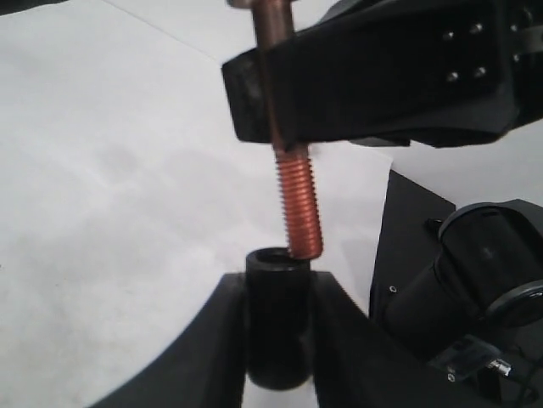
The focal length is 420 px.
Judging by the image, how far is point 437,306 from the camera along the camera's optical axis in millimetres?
371

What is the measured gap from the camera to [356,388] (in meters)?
0.064

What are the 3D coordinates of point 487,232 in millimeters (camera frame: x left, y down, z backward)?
(-179, 39, -352)

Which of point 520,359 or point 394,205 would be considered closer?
point 520,359

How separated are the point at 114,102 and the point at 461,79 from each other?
502 millimetres

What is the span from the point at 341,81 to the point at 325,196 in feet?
1.531

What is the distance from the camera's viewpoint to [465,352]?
39.0cm

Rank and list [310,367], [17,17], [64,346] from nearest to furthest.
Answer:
[310,367] < [64,346] < [17,17]

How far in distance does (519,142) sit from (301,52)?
62.2cm

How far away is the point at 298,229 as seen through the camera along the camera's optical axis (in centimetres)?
10.8

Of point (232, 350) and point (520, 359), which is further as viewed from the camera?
point (520, 359)

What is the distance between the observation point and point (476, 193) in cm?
67.8

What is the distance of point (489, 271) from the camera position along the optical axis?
33.5 centimetres

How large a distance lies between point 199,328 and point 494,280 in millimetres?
312

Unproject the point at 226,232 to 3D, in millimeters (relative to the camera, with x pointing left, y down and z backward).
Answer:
(48, 49, -444)

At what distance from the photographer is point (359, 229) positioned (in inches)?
21.27

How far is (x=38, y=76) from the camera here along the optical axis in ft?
1.663

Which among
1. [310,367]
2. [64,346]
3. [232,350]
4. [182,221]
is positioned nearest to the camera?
[232,350]

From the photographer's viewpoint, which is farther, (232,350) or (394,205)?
(394,205)

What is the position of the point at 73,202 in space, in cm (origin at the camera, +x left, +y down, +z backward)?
(18.6, 1.6, -39.6)

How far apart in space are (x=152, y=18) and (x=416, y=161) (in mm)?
495

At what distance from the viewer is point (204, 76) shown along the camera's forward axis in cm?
66.5

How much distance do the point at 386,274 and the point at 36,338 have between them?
0.362 metres
